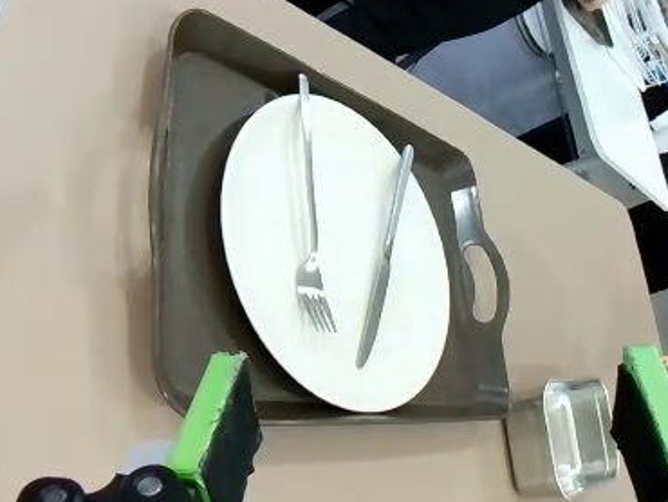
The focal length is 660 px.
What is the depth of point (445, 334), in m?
0.566
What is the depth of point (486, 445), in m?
0.600
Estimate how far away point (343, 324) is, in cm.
48.4
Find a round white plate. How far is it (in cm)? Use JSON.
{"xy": [358, 161], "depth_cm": 56.1}
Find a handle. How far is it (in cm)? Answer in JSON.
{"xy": [405, 156], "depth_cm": 60.3}
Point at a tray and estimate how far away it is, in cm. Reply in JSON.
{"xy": [221, 74], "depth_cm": 47.4}
